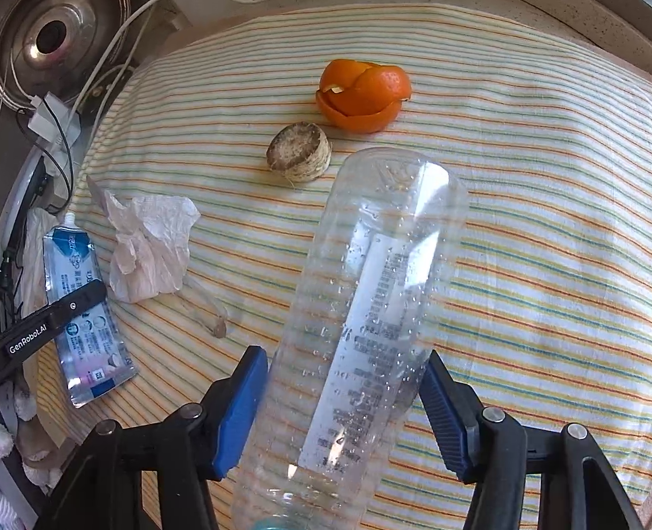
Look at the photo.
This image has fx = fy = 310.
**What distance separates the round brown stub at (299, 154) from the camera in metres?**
~0.156m

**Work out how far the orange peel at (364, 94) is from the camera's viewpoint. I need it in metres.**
~0.142m

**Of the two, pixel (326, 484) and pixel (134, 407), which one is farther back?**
pixel (134, 407)

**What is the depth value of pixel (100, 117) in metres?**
~0.332m

